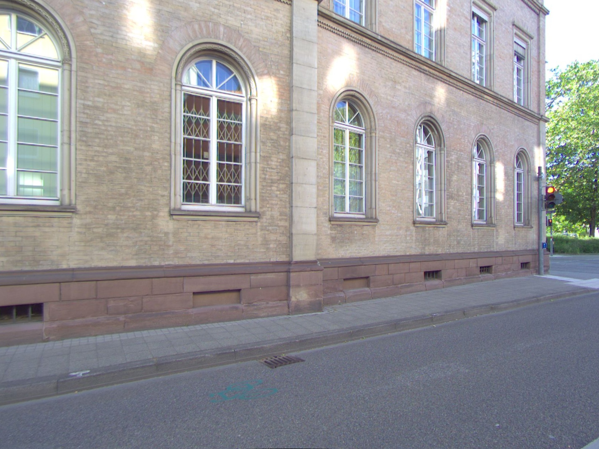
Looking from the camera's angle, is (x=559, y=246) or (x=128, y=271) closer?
(x=128, y=271)

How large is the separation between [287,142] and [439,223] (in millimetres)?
5738

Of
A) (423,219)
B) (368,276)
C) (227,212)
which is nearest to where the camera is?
(227,212)

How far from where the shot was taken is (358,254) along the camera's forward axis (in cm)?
842

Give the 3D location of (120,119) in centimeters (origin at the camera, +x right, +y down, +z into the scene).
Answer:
(-273, -154, 558)

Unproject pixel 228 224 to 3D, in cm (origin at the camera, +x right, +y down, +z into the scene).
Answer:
(-123, 0, 641)

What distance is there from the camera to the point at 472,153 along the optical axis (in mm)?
12242

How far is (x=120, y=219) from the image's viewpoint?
557 centimetres

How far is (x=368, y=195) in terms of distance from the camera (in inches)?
347

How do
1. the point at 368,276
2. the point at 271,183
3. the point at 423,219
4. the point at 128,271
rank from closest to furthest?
1. the point at 128,271
2. the point at 271,183
3. the point at 368,276
4. the point at 423,219

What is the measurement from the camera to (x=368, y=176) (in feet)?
28.9

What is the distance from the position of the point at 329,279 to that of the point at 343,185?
2.15m

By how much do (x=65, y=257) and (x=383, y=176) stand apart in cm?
680

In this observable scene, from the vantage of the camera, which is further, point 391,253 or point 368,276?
point 391,253

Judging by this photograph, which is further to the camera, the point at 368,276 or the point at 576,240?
the point at 576,240

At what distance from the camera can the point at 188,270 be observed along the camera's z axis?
5937 millimetres

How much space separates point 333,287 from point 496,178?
325 inches

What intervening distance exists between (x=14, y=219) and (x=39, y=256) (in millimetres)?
564

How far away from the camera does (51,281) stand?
502 cm

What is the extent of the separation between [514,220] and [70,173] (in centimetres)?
1453

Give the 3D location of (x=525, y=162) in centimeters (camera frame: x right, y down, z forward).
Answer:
(869, -229, 1434)

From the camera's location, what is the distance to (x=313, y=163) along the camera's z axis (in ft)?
24.1

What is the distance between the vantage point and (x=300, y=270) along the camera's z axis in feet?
22.6
